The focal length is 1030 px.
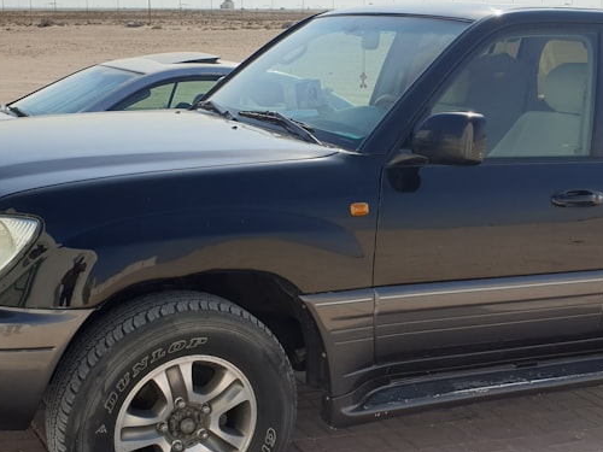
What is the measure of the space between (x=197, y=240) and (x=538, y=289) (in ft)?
5.18

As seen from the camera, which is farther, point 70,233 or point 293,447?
point 293,447

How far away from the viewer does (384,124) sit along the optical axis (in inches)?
162

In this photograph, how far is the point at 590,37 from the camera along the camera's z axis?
15.2ft

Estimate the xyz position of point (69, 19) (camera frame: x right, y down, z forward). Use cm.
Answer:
(-1627, -1445, 7306)

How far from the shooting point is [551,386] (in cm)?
446

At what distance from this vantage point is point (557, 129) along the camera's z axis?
14.8ft

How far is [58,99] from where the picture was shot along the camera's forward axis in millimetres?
8064

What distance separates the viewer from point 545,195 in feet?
14.2

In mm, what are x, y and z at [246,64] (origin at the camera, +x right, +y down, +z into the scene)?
(-285, -841, 5398)

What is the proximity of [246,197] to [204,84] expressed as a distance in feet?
14.2

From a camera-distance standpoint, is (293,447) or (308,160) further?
(293,447)

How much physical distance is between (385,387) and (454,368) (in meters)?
0.36

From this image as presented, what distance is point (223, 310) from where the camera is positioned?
3.79 meters

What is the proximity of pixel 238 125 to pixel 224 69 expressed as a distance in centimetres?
366

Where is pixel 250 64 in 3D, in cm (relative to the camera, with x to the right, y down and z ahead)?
(-26, -83, 536)

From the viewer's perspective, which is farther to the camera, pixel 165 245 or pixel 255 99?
pixel 255 99

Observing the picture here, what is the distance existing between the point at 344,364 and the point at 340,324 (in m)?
0.17

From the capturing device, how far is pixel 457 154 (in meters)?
3.91

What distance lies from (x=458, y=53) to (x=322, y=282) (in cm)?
116

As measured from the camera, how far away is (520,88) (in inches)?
177
